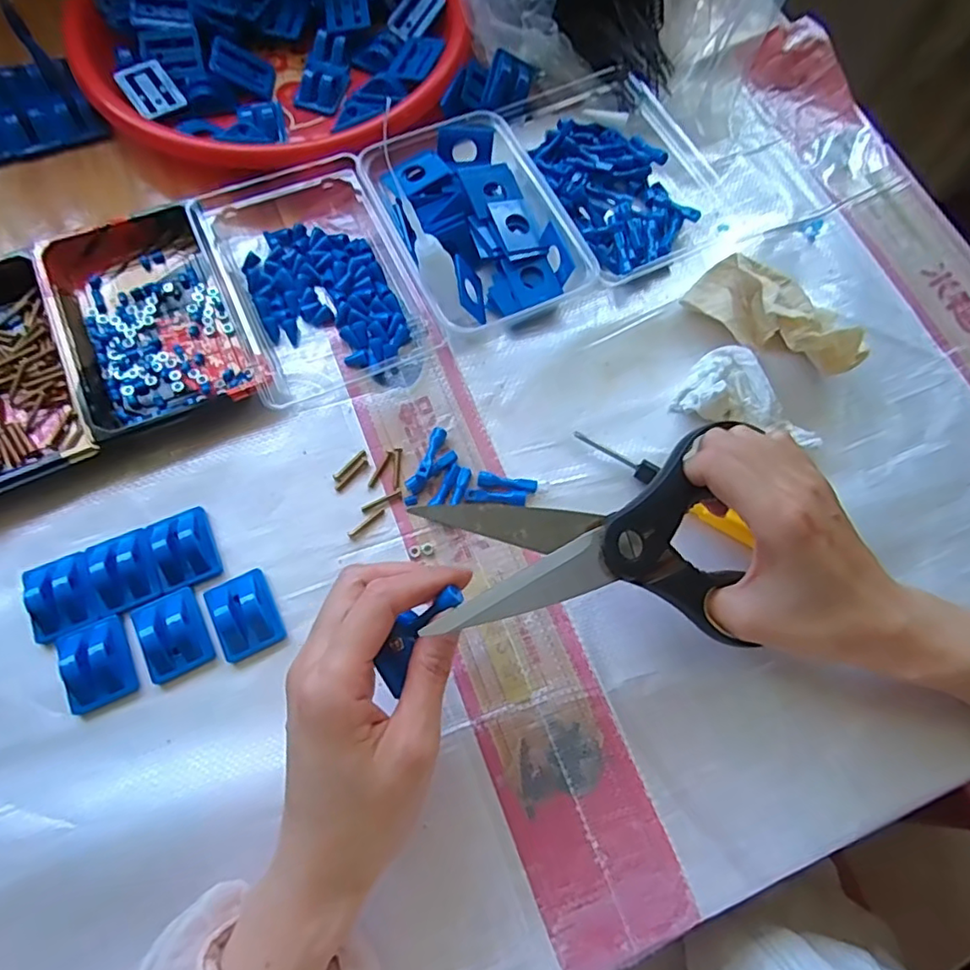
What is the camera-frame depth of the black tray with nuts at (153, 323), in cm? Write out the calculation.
Edge pixels: (118, 222), (184, 412)
Real span parallel to the image plane: about 13.1 cm
Span in pixels = sqrt((184 - 118)^2 + (412 - 222)^2) = 201 px
Focal length: about 590 px
Depth = focal length * real span / span in pixels = 590 * 13.1 / 201 = 38.5 cm
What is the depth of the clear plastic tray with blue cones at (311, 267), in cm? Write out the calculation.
Edge pixels: (276, 175), (365, 394)
Real span parallel to the image plane: about 16.1 cm
Span in pixels = sqrt((365 - 276)^2 + (394 - 175)^2) = 236 px
Depth = focal length * real span / span in pixels = 590 * 16.1 / 236 = 40.2 cm
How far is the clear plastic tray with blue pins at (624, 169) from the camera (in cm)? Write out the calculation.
Edge pixels: (555, 88), (671, 264)
Real span parallel to the image plane: about 15.8 cm
Span in pixels = sqrt((671 - 555)^2 + (264 - 88)^2) = 211 px
Depth = focal length * real span / span in pixels = 590 * 15.8 / 211 = 44.2 cm
